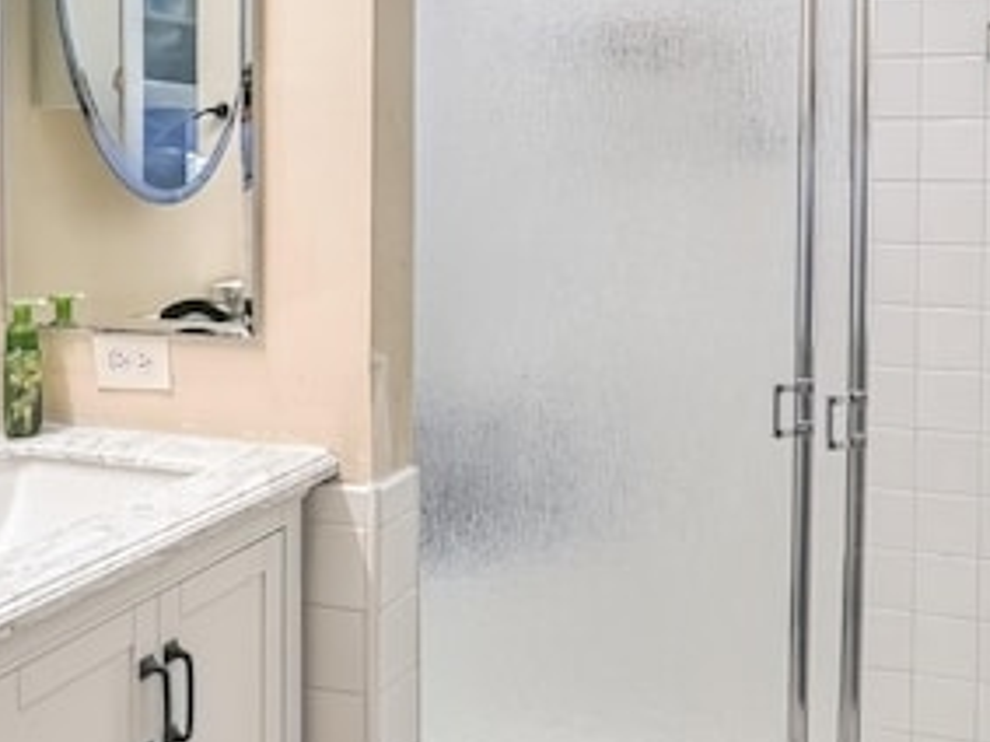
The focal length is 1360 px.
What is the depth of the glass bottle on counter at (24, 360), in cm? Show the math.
Opposite edges: (22, 299), (22, 438)
Actual size ≈ 19.9 cm
Apparent size = 438 − 299 = 139 px
Depth = focal length × actual size / apparent size = 1360 × 19.9 / 139 = 194.7 cm
